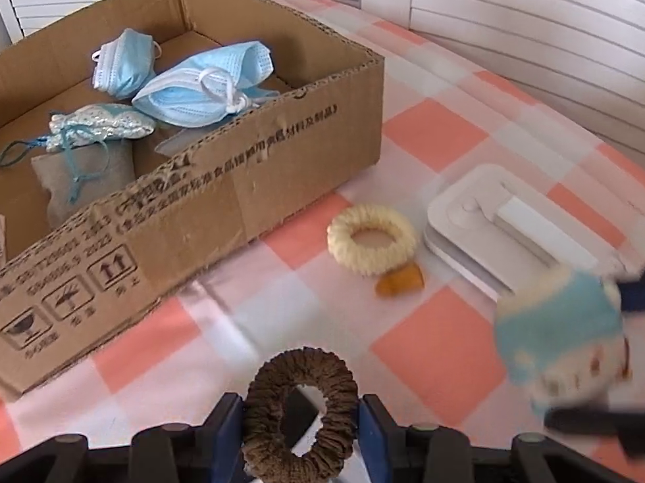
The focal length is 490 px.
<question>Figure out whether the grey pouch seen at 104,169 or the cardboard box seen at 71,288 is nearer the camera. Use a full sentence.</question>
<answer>Of the cardboard box seen at 71,288 and the grey pouch seen at 104,169, the one in front from the camera's view is the cardboard box.</answer>
